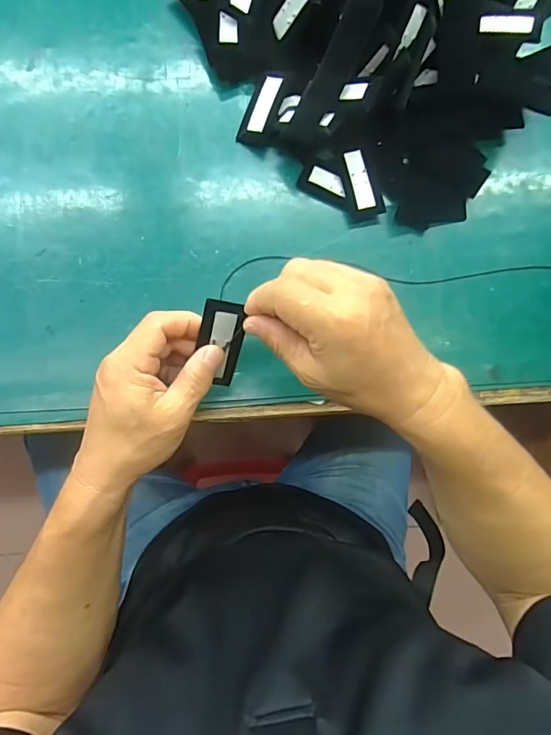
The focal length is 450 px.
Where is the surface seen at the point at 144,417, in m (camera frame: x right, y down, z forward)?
(-0.087, 0.033, 0.302)

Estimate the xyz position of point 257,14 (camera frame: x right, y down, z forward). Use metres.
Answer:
(-0.017, -0.319, 0.410)

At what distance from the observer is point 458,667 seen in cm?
24.5

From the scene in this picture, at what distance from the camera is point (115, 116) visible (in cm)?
42.4

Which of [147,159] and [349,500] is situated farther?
[349,500]

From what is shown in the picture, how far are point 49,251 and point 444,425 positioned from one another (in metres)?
0.356

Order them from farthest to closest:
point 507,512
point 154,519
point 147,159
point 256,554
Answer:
point 154,519 → point 147,159 → point 256,554 → point 507,512

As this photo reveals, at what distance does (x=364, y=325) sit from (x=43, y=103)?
380 millimetres

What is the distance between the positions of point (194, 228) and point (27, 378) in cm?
19.6

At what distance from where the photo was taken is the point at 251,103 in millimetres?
429

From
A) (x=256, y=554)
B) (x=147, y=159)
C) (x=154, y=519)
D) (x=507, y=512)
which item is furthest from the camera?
(x=154, y=519)

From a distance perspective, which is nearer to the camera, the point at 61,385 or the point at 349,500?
the point at 61,385

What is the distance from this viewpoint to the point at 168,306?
0.405 metres

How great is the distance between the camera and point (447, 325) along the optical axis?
42.2 centimetres

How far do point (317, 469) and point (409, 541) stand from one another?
0.160 m

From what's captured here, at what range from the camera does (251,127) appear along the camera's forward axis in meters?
0.422

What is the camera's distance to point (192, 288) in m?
0.408

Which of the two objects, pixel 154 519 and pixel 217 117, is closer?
pixel 217 117

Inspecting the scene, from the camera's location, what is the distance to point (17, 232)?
0.402 metres

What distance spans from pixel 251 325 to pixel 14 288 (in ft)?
0.772

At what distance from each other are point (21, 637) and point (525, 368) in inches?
18.07

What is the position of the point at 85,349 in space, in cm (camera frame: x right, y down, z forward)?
(-16.5, -1.6, 39.4)

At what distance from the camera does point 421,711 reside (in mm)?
215
